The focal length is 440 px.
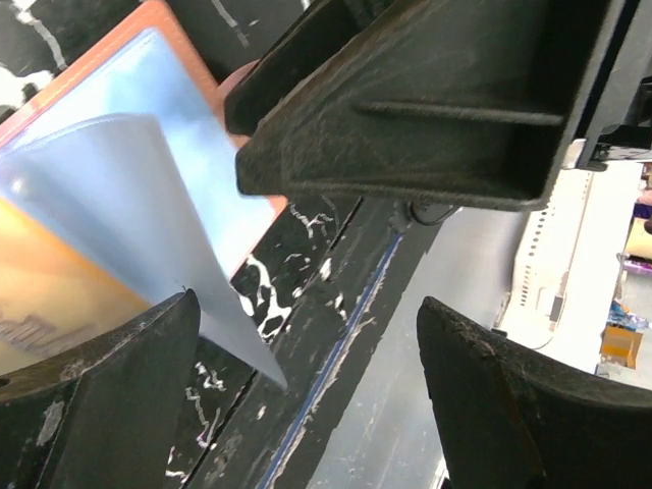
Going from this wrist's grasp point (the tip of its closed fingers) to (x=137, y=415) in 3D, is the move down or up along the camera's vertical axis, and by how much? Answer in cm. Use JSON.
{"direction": "down", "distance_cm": 1.9}

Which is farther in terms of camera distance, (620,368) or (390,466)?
(620,368)

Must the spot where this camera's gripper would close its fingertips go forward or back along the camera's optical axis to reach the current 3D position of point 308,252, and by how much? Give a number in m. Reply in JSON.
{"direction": "forward", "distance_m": 0.111}

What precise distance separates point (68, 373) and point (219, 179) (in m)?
0.11

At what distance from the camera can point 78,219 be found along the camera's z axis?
134mm

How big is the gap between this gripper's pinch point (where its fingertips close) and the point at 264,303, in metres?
0.09

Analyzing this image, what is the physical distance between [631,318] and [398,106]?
2730mm

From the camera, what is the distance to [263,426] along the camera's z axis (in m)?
0.26

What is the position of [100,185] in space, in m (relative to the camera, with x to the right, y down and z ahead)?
(-0.071, -0.018, 0.136)

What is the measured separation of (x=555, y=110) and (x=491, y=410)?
0.230 feet

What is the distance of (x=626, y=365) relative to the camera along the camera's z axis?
2.25 metres

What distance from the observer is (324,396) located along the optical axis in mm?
308

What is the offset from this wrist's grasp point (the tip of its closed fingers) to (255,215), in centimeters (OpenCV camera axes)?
(-2.5, -3.2, 5.2)

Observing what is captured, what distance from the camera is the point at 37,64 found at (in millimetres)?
125

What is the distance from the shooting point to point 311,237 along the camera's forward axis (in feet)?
0.85

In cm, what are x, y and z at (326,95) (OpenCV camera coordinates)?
(0.0, -3.5, 10.3)

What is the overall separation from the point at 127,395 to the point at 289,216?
6.10 inches

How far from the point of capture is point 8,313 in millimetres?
122

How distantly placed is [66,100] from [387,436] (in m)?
0.41

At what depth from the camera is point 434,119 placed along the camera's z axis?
0.11 metres

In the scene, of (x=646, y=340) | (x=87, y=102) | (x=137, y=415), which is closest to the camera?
(x=137, y=415)

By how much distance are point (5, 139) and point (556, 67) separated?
0.15m

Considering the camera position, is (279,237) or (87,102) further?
(279,237)

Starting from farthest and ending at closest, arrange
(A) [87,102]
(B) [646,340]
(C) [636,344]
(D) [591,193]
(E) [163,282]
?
(B) [646,340], (C) [636,344], (D) [591,193], (E) [163,282], (A) [87,102]

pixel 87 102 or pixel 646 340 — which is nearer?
pixel 87 102

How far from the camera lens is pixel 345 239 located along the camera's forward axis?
0.29 m

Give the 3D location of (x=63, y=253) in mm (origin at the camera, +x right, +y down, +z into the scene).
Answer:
(-81, 3, 132)
